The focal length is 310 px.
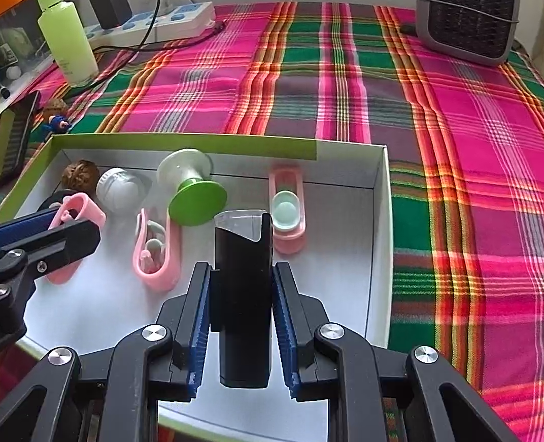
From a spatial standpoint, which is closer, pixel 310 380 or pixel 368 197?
pixel 310 380

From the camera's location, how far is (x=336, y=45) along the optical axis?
290 millimetres

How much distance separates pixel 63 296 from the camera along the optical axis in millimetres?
159

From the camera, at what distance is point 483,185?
0.579ft

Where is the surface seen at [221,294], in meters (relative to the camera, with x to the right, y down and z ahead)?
(-0.017, 0.026, 0.107)

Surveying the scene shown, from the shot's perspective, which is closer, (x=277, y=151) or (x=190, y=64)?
(x=277, y=151)

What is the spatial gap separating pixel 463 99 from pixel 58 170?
356 mm

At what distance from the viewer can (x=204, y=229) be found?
6.97 inches

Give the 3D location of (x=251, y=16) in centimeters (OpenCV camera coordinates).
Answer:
(-2.2, -27.7, 36.0)

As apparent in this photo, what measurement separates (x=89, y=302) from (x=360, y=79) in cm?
26.9

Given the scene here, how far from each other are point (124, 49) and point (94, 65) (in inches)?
1.76

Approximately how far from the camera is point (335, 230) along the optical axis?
169 millimetres

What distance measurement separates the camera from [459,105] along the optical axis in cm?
22.2

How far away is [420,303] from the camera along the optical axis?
0.14 m

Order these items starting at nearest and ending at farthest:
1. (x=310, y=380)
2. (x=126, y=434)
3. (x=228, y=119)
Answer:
(x=126, y=434), (x=310, y=380), (x=228, y=119)

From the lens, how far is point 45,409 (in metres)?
0.04

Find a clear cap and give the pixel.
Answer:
[242,224]

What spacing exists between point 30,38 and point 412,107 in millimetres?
631
